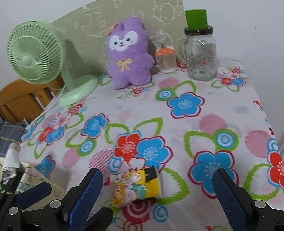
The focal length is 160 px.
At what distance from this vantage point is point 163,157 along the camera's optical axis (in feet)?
0.88

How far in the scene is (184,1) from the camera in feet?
1.27

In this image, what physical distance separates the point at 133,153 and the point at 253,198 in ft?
0.70

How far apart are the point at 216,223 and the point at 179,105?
25.3cm

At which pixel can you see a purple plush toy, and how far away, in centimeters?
[129,55], 42.8 centimeters

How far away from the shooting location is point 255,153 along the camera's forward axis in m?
0.21

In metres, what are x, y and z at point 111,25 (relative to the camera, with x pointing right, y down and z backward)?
(-0.109, -0.307, -0.488)

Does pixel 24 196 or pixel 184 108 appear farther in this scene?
pixel 184 108

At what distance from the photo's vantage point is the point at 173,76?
458mm

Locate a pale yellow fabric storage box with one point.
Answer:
(31, 180)

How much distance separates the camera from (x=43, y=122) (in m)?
0.49

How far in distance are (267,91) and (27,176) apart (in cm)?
76.1

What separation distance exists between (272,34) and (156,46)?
410 millimetres

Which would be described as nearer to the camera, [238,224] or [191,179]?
[238,224]

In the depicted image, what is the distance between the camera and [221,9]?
370 millimetres

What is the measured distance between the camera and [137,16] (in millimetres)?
454

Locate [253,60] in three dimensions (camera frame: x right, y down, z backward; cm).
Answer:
(37.8, -20.0, -44.4)

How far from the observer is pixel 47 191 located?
166 mm

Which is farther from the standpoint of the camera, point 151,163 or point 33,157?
point 33,157
